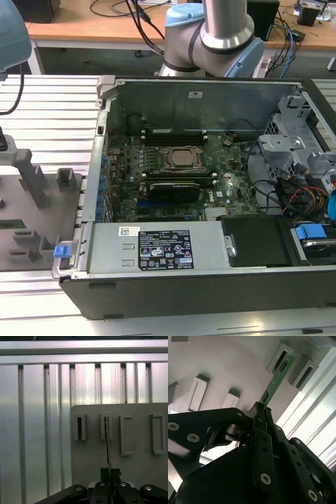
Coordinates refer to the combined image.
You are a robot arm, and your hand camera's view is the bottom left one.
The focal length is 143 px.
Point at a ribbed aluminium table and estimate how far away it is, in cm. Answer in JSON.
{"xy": [33, 439], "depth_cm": 21.8}
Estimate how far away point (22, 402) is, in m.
0.22
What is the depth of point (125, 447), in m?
0.20
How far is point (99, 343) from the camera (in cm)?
21.9
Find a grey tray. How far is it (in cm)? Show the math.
Location: (140, 475)
Endpoints: (137, 404), (139, 487)
Apparent span = sqrt((139 - 137)**2 + (487 - 404)**2) = 83 px
Real span ~ 12.6 cm
Depth = focal length * real span / apparent span = 143 * 12.6 / 83 = 21.7 cm
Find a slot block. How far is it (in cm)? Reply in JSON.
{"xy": [102, 429], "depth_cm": 20.8}
